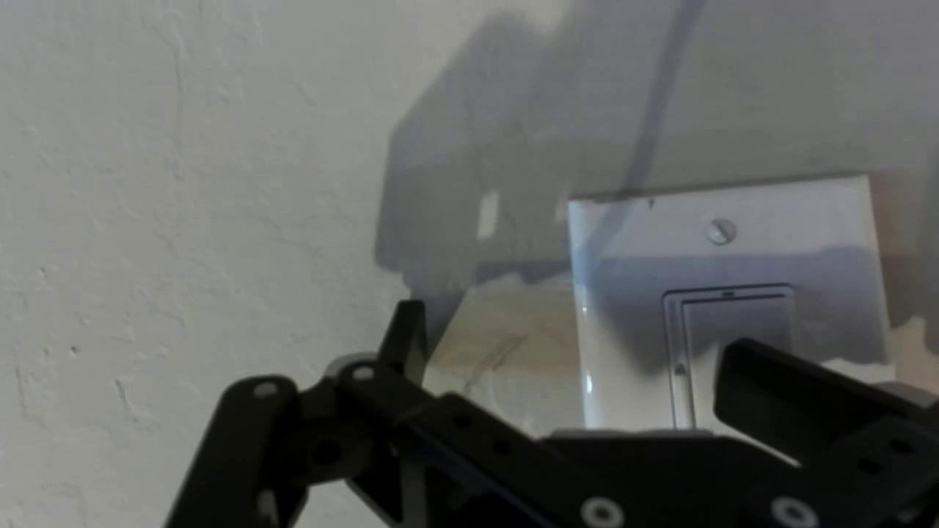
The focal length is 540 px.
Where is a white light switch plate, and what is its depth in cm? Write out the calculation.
Position in the image: (799, 215)
Edge pixels: (576, 324), (885, 297)
Size in pixels = sqrt((885 - 576)^2 + (324 - 297)^2) = 310 px
Physical size: about 7.7 cm
Distance from the camera = focal length * physical size / size in pixels = 540 * 7.7 / 310 = 13.4 cm
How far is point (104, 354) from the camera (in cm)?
17.3
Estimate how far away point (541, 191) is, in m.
0.157
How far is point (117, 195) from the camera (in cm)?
17.6
